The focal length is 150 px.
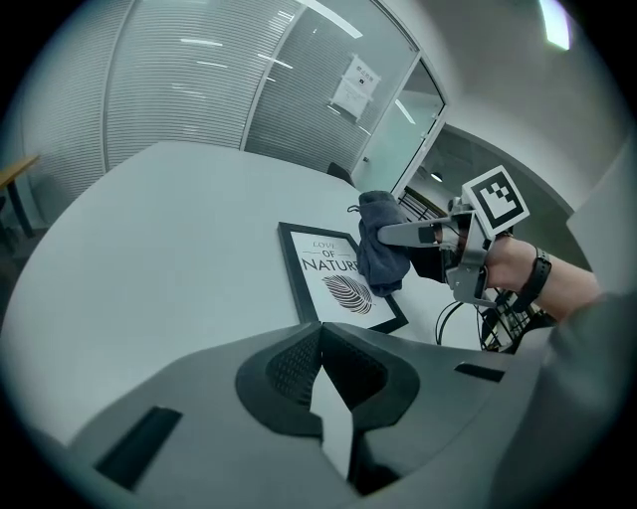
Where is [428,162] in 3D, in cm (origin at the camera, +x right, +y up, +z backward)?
(355.2, 299.3, -391.9)

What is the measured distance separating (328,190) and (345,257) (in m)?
0.411

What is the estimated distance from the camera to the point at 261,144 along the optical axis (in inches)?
37.82

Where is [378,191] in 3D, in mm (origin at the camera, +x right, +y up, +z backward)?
(93, 99, -224)

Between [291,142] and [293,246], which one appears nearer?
[293,246]

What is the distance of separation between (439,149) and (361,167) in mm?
3506

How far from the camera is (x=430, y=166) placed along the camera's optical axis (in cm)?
395.8

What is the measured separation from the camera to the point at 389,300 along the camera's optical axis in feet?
0.728

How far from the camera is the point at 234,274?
156 millimetres

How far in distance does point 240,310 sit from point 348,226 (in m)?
0.323

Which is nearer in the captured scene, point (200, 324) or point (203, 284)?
point (200, 324)

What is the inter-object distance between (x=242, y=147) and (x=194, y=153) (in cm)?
70.3

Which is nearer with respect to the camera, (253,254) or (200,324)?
(200,324)

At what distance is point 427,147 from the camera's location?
1.717 m

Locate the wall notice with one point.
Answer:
(355, 84)

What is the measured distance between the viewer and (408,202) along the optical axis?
8.387ft

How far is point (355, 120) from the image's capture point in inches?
43.64

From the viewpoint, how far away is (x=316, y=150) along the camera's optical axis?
1199 millimetres
